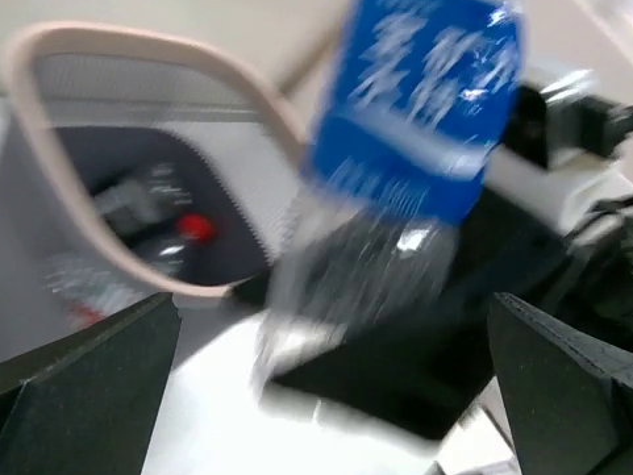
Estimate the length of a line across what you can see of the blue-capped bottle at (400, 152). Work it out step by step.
Physical size ~ 5.6 cm
Edge pixels: (316, 127), (483, 177)
Size in the image = sqrt((483 - 316)**2 + (177 - 127)**2) = 174 px
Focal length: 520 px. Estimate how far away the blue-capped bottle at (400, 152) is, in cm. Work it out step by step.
Distance from the camera = focal length * physical size / size in the image = 520 * 5.6 / 174 = 16.7 cm
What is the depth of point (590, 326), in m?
0.262
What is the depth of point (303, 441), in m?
0.667
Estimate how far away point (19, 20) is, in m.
0.611
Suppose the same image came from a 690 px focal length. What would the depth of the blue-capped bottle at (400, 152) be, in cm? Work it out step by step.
Distance from the camera = focal length * physical size / size in the image = 690 * 5.6 / 174 = 22.2 cm
